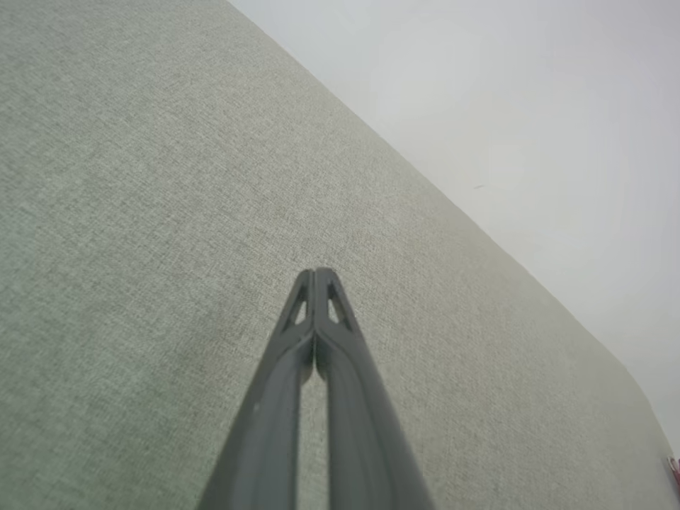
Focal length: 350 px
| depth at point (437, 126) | 23.3 inches. |
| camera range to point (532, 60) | 20.4 inches. |
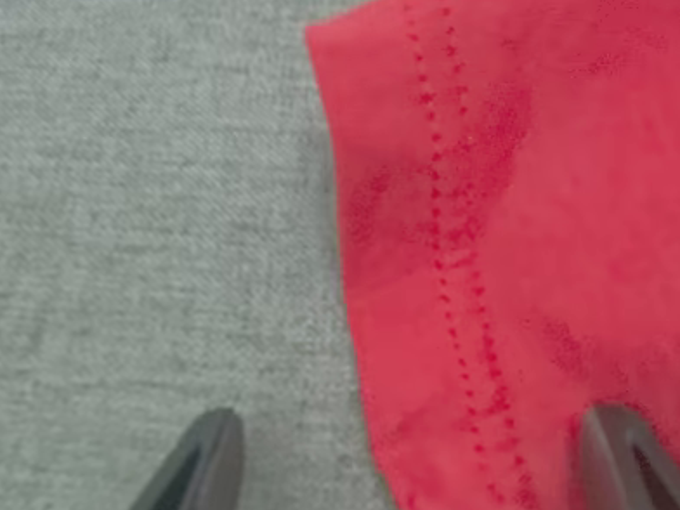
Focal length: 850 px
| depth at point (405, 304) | 4.5 inches. |
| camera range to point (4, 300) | 4.5 inches. |
